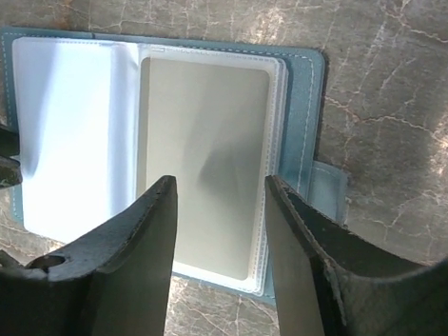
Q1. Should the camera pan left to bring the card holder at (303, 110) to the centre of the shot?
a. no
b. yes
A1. a

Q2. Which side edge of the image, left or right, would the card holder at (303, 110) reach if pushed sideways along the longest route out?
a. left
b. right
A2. a

